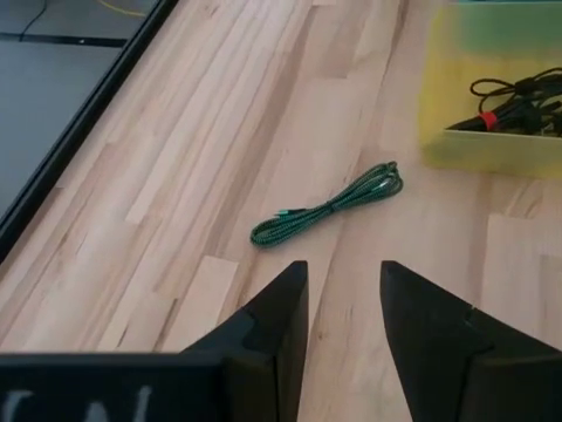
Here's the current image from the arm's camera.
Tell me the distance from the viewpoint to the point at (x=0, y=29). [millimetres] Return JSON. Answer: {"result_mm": 2790}
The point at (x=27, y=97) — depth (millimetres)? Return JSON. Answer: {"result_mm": 2308}
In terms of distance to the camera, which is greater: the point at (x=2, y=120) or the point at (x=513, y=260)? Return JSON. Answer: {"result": "point at (x=2, y=120)"}
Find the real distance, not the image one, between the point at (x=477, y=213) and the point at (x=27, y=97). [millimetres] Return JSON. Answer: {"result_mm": 2639}
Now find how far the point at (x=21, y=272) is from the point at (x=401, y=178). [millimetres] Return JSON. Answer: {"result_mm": 449}
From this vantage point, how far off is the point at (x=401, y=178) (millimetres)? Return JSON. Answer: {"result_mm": 397}
